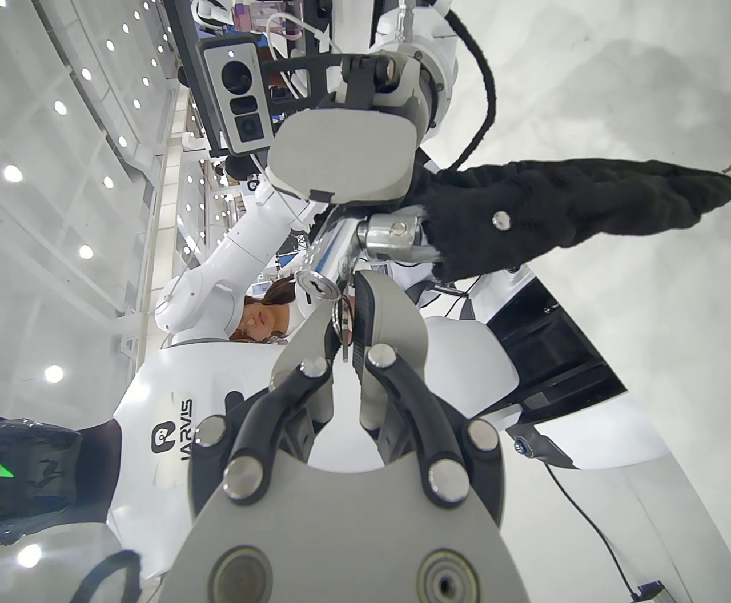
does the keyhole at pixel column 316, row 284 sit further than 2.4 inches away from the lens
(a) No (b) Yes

b

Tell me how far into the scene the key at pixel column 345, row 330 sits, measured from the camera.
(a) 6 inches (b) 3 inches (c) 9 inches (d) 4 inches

d

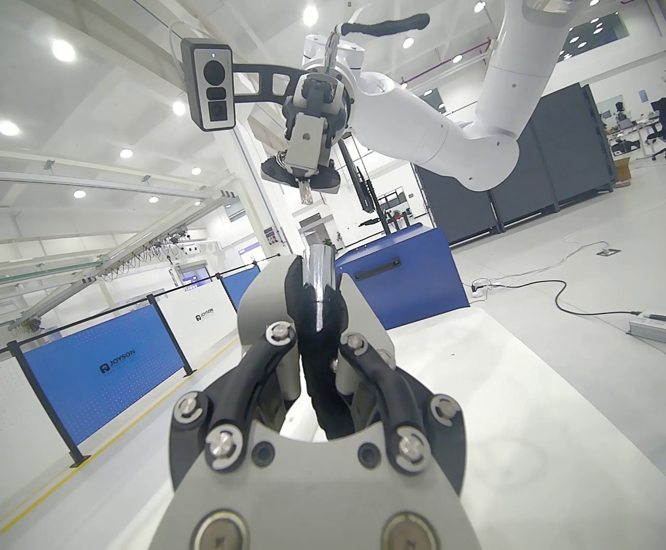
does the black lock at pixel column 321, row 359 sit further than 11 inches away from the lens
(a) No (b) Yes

a

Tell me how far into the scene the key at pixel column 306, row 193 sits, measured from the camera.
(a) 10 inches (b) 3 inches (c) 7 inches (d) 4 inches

c

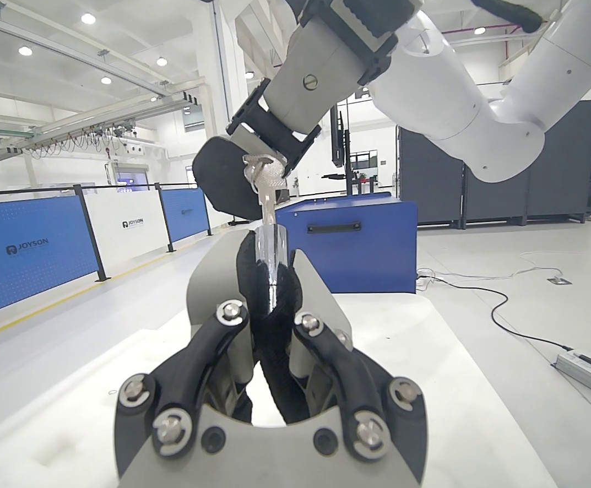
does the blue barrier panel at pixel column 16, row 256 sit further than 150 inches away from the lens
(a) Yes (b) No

b

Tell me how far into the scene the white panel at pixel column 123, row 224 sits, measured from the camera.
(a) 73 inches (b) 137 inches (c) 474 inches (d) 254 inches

b

